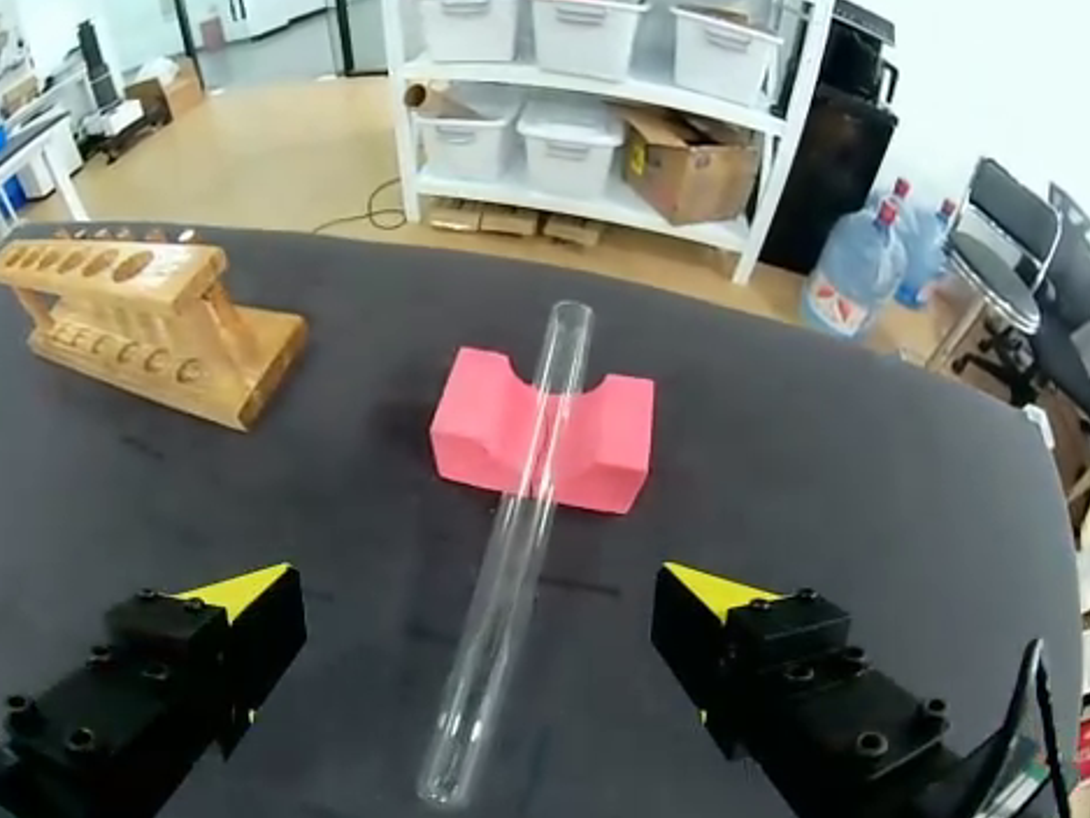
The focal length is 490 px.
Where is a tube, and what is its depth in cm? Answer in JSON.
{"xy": [505, 591], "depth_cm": 17.7}
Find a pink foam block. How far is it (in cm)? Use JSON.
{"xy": [484, 417], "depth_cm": 18.0}
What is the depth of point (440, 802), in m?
0.127
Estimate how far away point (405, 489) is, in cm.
20.3
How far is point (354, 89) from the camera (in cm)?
262.7
